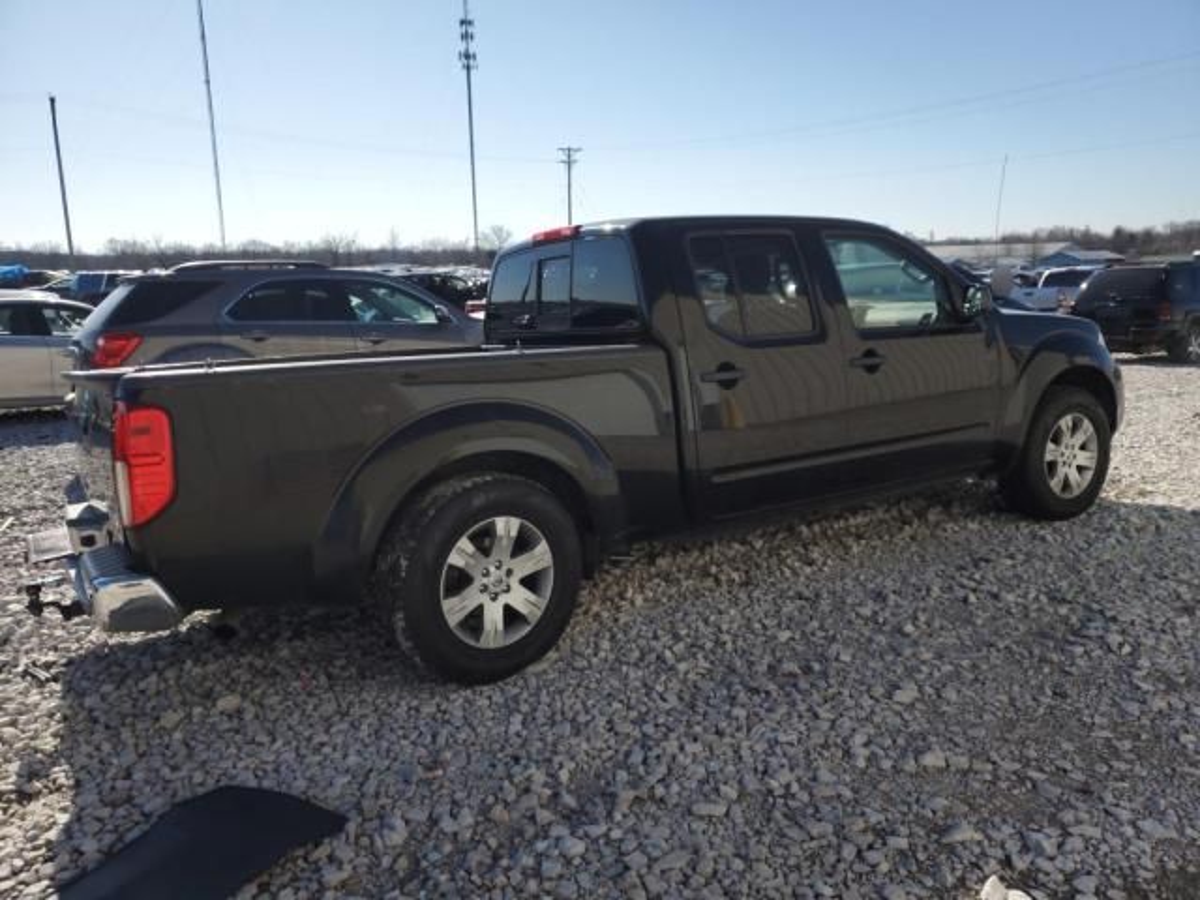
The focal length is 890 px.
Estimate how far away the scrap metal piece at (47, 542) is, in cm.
349.2
